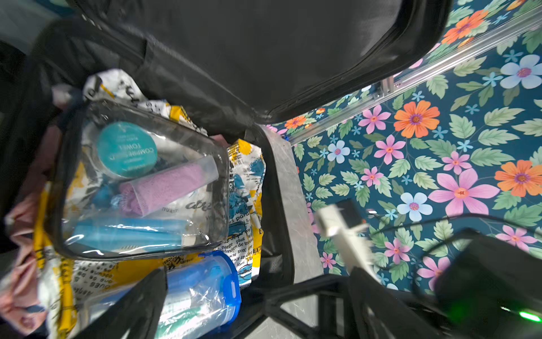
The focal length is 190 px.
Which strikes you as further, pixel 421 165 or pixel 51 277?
pixel 421 165

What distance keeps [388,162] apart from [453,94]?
0.854 ft

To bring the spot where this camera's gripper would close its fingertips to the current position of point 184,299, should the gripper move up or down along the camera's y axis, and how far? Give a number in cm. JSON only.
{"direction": "down", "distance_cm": 7.4}

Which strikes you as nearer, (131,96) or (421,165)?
(131,96)

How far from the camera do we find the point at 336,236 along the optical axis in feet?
0.70

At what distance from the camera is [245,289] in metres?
0.32

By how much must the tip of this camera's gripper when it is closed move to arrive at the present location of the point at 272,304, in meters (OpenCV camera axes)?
(0.013, 0.074, 0.096)

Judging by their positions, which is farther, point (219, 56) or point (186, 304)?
point (219, 56)

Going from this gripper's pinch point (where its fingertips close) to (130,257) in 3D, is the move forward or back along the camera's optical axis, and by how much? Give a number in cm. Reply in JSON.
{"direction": "forward", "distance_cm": 7.7}

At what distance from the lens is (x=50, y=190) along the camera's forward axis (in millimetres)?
155

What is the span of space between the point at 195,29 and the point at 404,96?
0.73 meters

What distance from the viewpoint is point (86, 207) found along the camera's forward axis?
0.530 feet

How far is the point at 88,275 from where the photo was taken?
0.18 m

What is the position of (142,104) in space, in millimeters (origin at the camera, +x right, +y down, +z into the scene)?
(-141, -75, 227)

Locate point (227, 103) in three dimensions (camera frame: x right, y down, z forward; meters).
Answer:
(-0.060, -0.114, 0.342)

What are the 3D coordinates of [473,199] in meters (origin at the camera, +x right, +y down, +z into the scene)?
(0.615, 0.074, 0.543)

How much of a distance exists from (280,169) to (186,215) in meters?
0.49

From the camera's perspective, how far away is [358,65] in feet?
1.05

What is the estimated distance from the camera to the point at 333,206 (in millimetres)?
218

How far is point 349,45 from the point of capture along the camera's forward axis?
0.29m

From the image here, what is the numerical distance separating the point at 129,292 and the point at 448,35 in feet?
2.67

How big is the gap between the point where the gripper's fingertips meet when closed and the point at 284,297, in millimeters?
121

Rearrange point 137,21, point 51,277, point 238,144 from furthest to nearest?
point 238,144, point 137,21, point 51,277

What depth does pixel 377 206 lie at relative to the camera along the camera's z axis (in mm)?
680

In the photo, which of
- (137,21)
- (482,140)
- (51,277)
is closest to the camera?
(51,277)

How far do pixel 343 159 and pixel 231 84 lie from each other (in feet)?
1.94

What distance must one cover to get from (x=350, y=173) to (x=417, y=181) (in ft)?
0.67
